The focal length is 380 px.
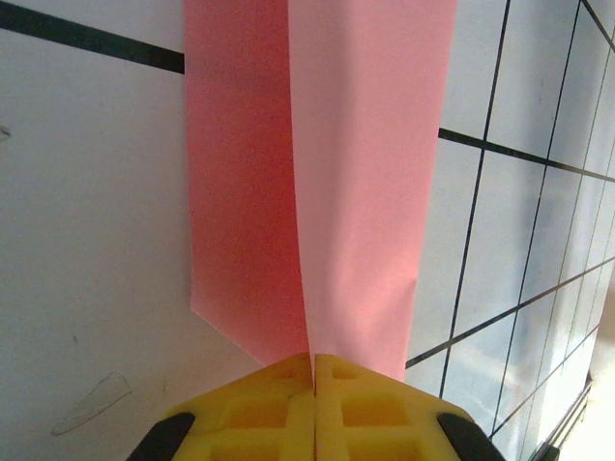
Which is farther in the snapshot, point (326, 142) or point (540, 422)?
point (540, 422)

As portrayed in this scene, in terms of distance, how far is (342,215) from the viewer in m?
0.117

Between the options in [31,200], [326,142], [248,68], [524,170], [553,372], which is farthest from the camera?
[553,372]

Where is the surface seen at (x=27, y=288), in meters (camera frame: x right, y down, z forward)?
(-0.050, 0.010, 0.067)

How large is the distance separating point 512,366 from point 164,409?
0.275m

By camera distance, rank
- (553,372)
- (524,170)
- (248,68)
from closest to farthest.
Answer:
(248,68) < (524,170) < (553,372)

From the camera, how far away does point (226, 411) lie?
0.066 metres

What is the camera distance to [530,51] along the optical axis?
19.6cm

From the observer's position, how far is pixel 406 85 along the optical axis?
127mm

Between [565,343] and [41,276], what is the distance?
0.478 meters

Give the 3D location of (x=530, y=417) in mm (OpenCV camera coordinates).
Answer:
(212, 178, 359)

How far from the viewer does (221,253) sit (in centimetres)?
9.0

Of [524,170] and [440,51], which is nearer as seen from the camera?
[440,51]

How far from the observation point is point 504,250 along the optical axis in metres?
0.225

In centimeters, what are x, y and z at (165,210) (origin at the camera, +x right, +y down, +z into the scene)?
(-3.0, -0.4, 8.1)

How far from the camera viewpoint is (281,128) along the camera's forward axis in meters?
0.094

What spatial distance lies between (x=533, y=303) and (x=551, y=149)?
0.117m

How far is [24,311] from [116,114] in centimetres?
3.9

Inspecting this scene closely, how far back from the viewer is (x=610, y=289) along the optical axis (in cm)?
58.0

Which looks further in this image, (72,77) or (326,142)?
(326,142)

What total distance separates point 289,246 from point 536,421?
0.408m

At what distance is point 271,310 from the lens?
10.1cm

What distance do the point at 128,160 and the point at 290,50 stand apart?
0.046 m
